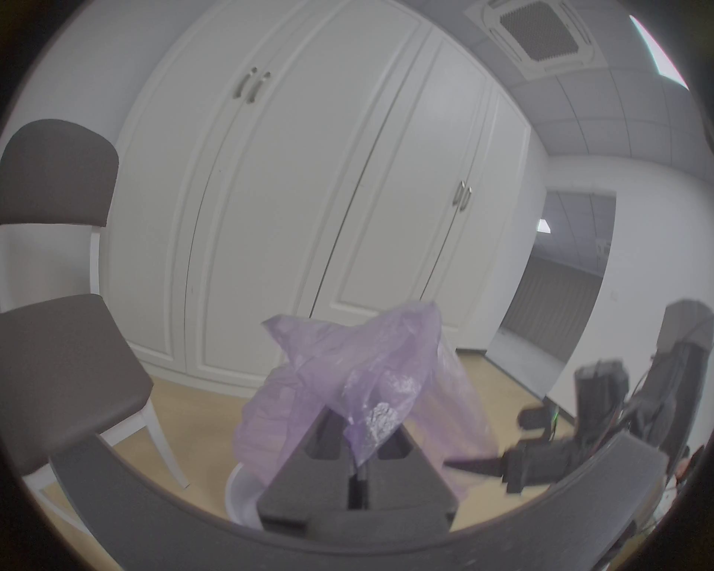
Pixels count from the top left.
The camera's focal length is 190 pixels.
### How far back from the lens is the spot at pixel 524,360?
about 2656 millimetres

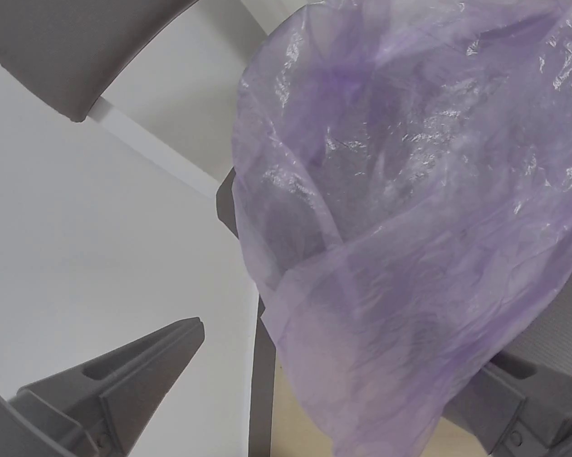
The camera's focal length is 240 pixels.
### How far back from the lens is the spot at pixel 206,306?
about 496 millimetres

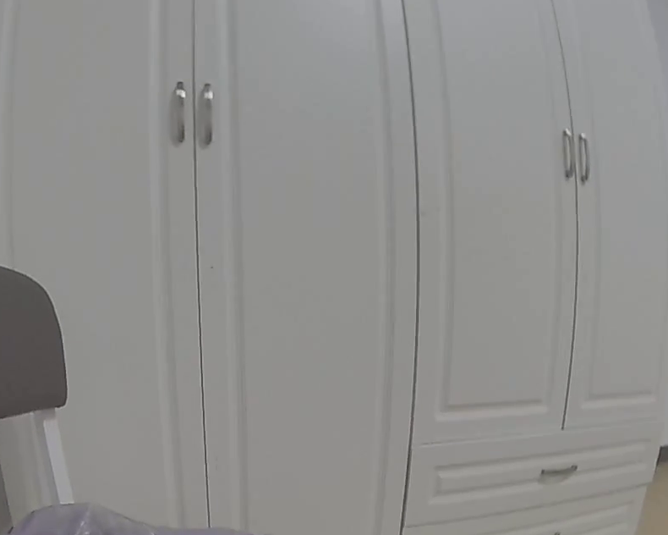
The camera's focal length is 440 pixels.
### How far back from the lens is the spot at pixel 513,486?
about 888 millimetres

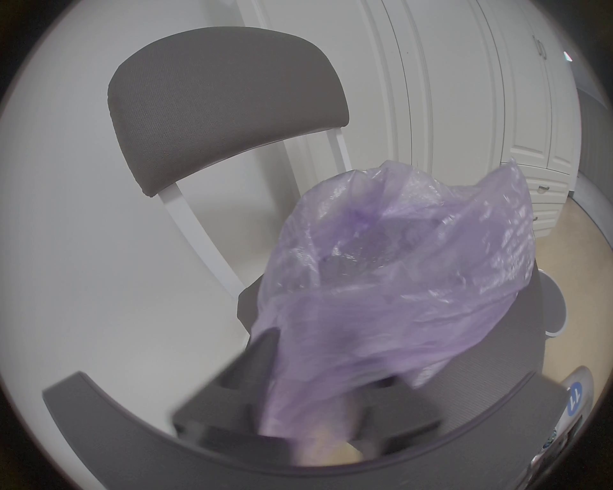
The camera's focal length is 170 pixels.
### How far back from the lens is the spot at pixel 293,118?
about 199 millimetres

